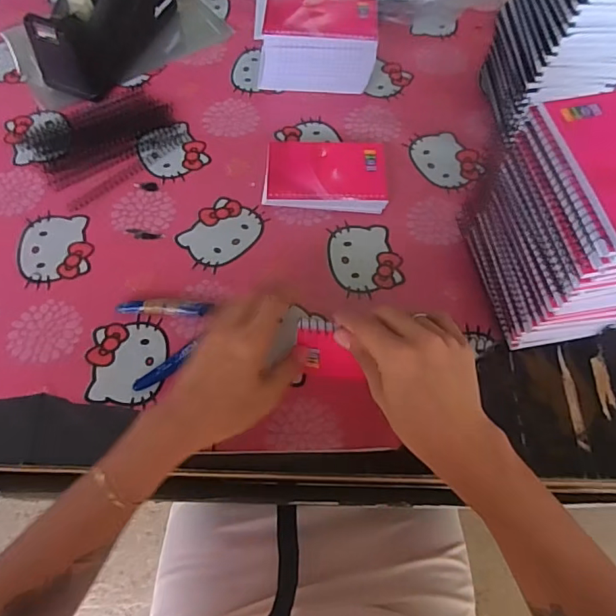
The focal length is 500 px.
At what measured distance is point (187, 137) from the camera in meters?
0.59

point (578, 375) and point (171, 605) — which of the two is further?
point (171, 605)

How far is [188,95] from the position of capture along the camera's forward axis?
0.61m

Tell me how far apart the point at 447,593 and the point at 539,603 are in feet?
0.77

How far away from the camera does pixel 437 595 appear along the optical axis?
54.8 cm

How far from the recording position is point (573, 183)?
0.34 m

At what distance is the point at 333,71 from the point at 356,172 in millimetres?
149

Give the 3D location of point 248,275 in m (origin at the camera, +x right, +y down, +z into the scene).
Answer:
(-0.060, -0.034, 0.512)

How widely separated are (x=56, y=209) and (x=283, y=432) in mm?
345

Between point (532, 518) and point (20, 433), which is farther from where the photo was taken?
point (20, 433)

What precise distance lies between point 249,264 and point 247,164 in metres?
0.13

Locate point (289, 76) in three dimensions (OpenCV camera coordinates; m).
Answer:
(-0.022, -0.285, 0.606)

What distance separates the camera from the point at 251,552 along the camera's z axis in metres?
0.56

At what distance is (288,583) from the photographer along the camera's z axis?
0.50 meters

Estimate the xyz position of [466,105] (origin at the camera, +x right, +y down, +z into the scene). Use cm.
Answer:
(20.1, -25.6, 62.1)

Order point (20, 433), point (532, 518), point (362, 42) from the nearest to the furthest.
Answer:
point (532, 518), point (20, 433), point (362, 42)

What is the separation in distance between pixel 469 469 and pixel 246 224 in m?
0.33

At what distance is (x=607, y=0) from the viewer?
0.41 m

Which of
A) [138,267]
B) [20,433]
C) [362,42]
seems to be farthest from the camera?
[362,42]

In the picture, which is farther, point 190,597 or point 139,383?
point 190,597

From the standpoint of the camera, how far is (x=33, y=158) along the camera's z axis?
1.875 ft

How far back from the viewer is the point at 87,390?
45.8cm

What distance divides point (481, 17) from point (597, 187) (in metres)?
0.49
